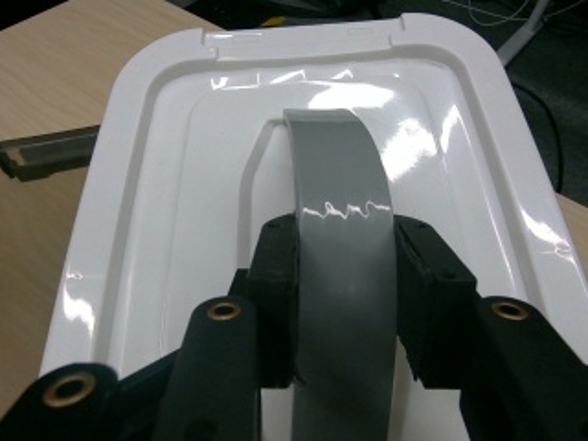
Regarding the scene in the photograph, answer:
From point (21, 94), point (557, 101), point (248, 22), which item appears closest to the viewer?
point (21, 94)

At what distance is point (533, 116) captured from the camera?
1.37 meters

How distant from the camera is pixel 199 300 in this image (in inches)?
4.48

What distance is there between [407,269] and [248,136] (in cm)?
9.9

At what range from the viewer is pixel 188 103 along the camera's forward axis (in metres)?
0.17

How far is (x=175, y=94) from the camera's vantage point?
0.570ft

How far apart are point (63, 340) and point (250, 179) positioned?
0.07 m

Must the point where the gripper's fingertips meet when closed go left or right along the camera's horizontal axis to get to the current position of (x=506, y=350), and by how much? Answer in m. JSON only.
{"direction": "right", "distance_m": 0.018}

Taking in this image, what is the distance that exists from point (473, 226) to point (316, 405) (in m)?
0.08

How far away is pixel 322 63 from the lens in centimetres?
17.6

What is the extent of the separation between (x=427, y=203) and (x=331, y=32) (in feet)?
0.32

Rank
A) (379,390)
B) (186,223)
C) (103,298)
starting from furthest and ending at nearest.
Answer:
1. (186,223)
2. (103,298)
3. (379,390)

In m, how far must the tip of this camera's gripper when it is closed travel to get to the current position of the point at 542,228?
0.06

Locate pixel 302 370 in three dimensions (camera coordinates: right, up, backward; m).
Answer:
(0.002, -0.030, -0.079)

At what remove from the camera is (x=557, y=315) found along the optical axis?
96 mm

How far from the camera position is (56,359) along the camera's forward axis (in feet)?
0.33

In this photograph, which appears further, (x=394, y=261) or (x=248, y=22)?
(x=248, y=22)

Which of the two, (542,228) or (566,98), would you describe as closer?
(542,228)

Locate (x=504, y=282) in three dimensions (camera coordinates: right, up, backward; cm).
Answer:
(6.0, -1.8, -11.1)

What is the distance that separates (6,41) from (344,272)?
0.62 meters

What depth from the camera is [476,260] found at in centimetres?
11.7

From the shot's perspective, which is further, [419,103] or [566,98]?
[566,98]

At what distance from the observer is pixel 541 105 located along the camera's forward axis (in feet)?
4.61

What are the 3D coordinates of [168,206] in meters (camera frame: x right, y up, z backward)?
(-0.043, 0.005, -0.140)

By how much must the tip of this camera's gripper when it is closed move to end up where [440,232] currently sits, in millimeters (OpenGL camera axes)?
(33, 3, -13)

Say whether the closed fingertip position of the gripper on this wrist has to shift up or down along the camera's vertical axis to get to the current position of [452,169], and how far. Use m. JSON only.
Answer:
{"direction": "up", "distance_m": 0.025}

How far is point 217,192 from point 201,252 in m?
0.03
